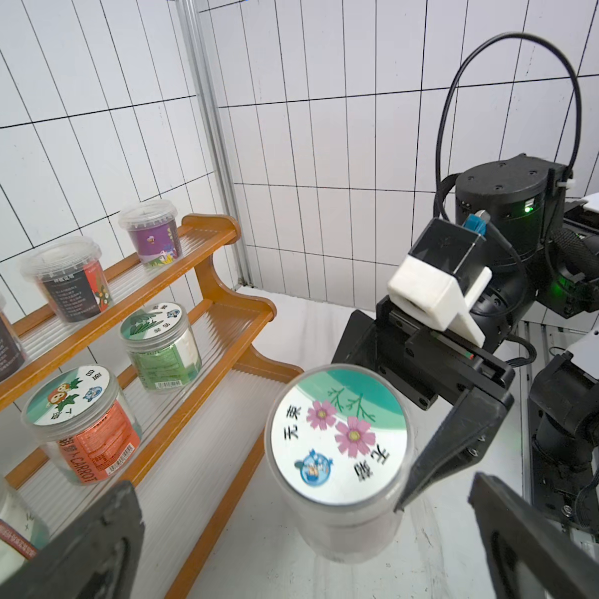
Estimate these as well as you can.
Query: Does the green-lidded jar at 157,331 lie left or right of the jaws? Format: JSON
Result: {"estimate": "left"}
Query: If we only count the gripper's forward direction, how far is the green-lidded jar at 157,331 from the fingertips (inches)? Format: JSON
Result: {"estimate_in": 10.7}
